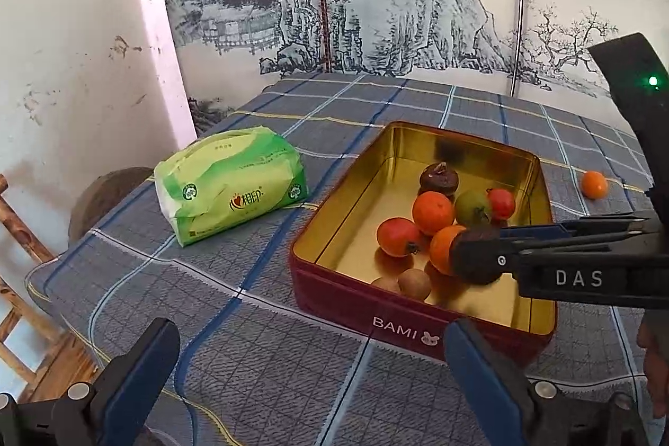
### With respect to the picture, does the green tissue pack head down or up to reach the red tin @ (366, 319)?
down

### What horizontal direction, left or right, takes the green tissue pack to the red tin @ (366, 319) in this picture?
right

